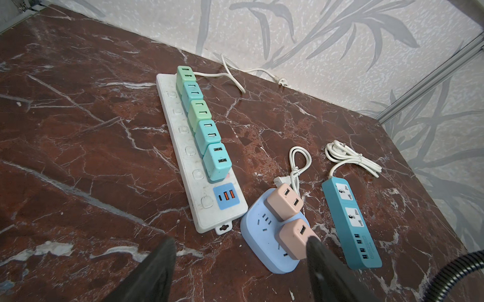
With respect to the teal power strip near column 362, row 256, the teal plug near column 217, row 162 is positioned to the left in the frame.
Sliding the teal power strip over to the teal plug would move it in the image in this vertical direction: up.
